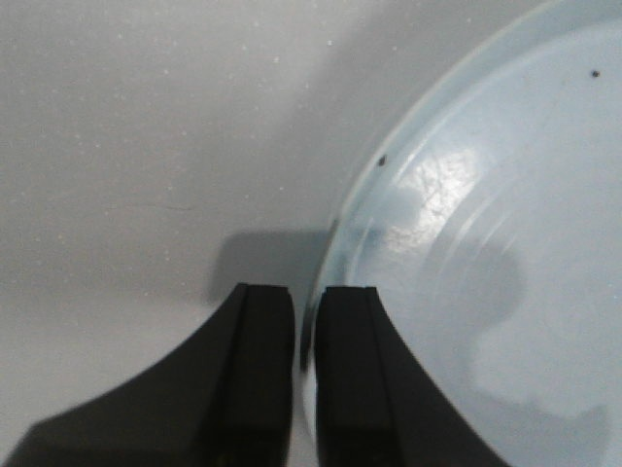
Is the plate near <486, 244> nearer the camera than the spot at pixel <185, 417> is?
A: No
B: Yes
A
What's the straight distance from the plate near <486, 244> over to the spot at pixel <81, 413>?
A: 0.204 m
B: 0.106 m
B
Next: depth of the spot at pixel <185, 331> minus depth of the spot at pixel <66, 77>.
A: 0.047 m
B: 0.025 m
B
Give the depth of the spot at pixel <402, 383> relative to the camera.
A: 0.357 m
B: 0.081 m
C: 0.171 m
D: 0.747 m
B
So which is further, the spot at pixel <81, 413> or the spot at pixel <516, 66>?
A: the spot at pixel <516, 66>
B: the spot at pixel <81, 413>
A
camera to the spot at pixel <423, 326> distance pls
A: 0.692 m
B: 0.236 m
C: 0.404 m
D: 0.137 m
D
